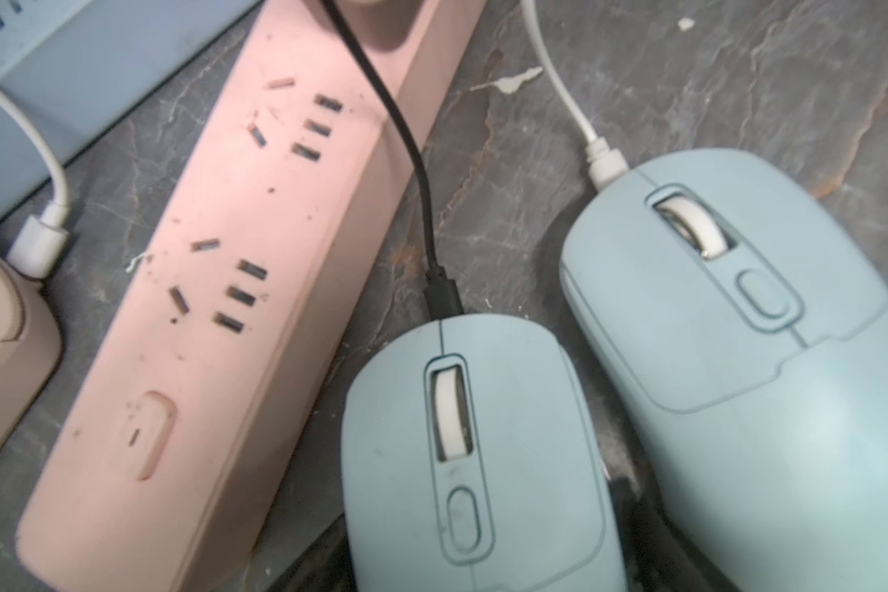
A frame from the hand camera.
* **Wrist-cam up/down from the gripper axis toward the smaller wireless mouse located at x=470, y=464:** Up
